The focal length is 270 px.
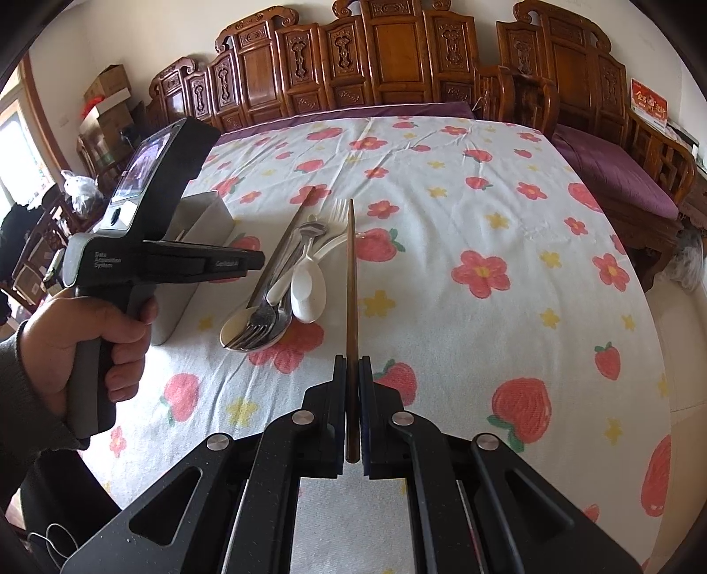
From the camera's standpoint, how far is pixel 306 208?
13.10 inches

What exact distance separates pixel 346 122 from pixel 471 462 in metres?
0.661

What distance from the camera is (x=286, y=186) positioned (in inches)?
15.02

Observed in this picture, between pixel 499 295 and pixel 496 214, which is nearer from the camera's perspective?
pixel 499 295

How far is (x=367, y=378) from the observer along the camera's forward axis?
0.102 metres

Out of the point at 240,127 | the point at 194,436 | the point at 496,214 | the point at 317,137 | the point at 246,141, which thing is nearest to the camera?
the point at 194,436

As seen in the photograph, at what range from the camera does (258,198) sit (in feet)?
1.233

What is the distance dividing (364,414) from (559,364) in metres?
0.176

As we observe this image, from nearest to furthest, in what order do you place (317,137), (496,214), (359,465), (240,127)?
(359,465) < (496,214) < (317,137) < (240,127)

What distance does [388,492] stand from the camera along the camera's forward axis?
0.138m

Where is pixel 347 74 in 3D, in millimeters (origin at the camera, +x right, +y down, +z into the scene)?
(-20, -1008, 925)

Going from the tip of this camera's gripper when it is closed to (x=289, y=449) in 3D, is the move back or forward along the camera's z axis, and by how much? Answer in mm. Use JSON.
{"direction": "back", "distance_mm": 64}

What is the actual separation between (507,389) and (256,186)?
439 mm

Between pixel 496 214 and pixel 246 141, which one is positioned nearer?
pixel 496 214

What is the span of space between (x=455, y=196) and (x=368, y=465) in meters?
0.313

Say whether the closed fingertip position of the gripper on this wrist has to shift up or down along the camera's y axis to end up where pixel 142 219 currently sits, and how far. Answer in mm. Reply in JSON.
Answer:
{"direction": "up", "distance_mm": 77}

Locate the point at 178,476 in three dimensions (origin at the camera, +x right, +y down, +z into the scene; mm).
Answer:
(-46, 48, 50)

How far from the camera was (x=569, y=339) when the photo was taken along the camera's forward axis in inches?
6.70

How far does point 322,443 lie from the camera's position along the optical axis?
0.238ft

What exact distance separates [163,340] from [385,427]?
266 millimetres

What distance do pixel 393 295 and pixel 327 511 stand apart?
17.6 cm

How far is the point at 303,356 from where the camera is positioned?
0.208 m

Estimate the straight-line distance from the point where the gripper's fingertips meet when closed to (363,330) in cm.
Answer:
8.5

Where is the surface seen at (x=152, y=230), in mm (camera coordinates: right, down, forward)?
(-107, -36, 114)

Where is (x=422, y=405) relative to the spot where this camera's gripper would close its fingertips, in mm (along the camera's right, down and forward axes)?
(47, 36, 41)

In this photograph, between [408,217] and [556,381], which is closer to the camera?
[556,381]

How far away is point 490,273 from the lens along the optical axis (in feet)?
0.735
